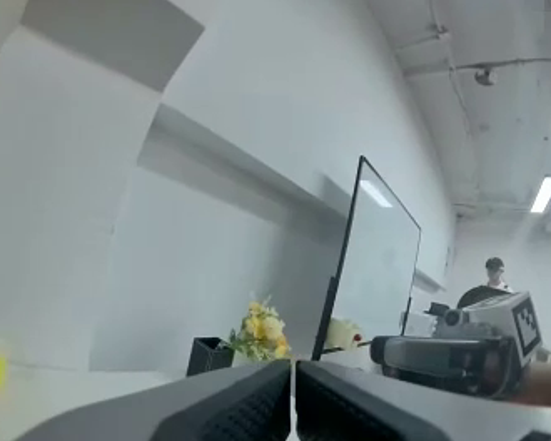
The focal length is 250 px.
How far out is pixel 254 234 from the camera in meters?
1.084

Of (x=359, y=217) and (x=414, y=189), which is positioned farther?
(x=414, y=189)

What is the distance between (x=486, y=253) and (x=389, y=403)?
5772 mm

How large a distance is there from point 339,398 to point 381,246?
138.3 centimetres

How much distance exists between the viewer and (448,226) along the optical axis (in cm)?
401.1

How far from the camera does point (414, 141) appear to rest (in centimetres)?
233.6

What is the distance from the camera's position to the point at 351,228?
1.057 metres

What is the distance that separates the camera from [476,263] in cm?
410.3

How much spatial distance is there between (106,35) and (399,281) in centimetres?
190.4

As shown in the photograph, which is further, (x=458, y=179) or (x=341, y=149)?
(x=458, y=179)

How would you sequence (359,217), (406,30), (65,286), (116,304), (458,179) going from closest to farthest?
(65,286), (116,304), (359,217), (406,30), (458,179)

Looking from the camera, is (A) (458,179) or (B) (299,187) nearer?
(B) (299,187)

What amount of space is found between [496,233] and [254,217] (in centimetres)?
538.2

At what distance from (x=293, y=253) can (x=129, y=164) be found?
88.8 centimetres

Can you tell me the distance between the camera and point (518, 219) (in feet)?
12.284

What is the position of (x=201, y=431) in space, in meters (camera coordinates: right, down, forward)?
(-0.020, 0.054, 0.052)

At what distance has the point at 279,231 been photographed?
119.3 cm

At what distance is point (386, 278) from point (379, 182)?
0.581 meters

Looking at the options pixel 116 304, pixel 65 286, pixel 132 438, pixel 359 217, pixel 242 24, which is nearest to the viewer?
pixel 132 438

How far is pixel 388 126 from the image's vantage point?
1781 mm

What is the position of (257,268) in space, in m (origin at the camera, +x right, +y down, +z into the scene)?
(-0.080, 0.212, 1.104)

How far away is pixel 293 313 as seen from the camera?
128.9cm

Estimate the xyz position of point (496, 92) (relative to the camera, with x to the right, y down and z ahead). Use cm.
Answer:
(233.6, -143.2, 198.8)
